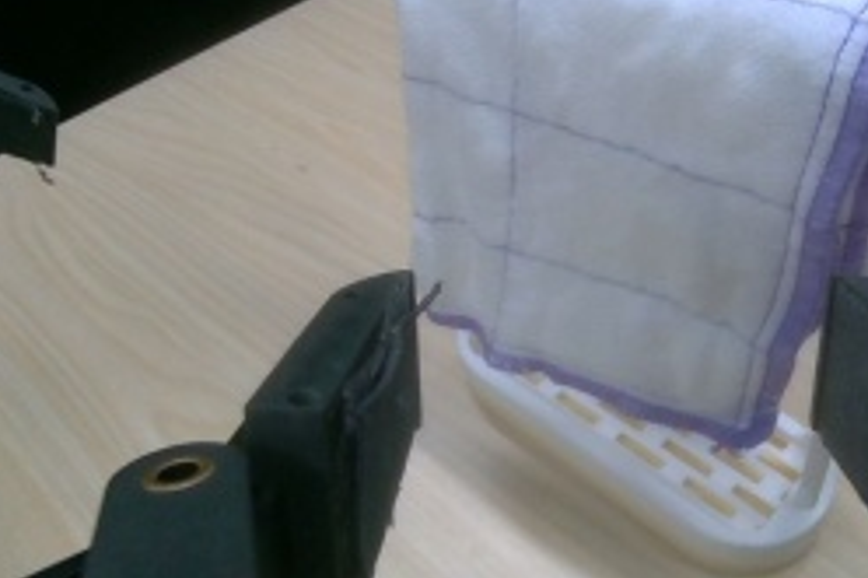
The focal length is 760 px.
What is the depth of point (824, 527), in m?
0.278
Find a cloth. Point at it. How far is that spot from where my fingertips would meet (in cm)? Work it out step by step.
Where the fingertips would meet: at (607, 332), depth ≈ 11.2 cm
Cloth: at (656, 120), depth ≈ 17.6 cm
Forward = object depth - fingertip depth = 17.6 - 11.2 = 6.4 cm
Right of the fingertips ≈ 1.6 cm
Down from the fingertips ≈ -4.4 cm
Straight-line distance = √(forward² + right² + down²) = √(6.4² + 1.6² + (-4.4)²) = 7.9 cm
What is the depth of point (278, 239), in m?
0.417
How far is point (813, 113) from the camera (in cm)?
15.2
